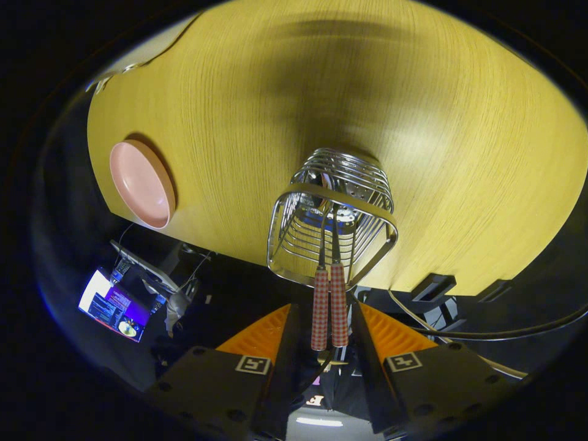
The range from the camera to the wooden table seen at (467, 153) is 5 inches.
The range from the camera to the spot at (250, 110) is 7 inches.
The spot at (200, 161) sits 10 inches from the camera.
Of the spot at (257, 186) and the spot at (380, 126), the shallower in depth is the spot at (380, 126).
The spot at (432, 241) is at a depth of 8 inches.
